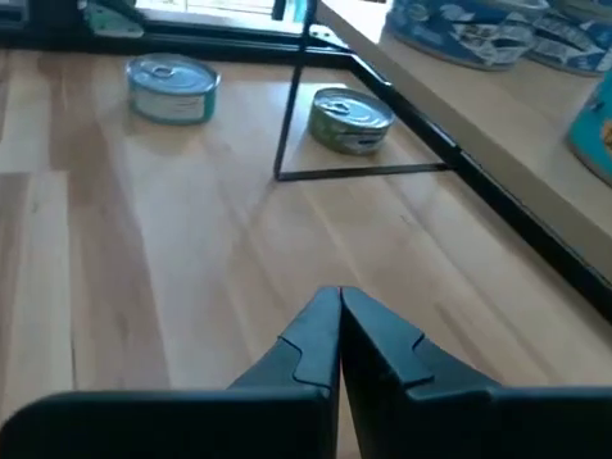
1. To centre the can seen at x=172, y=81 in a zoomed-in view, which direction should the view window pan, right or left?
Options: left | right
left
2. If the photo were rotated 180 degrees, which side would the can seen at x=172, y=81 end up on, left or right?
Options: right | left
right
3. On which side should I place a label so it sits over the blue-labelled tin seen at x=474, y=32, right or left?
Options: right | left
right
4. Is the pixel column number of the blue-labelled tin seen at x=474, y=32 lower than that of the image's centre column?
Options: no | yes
no
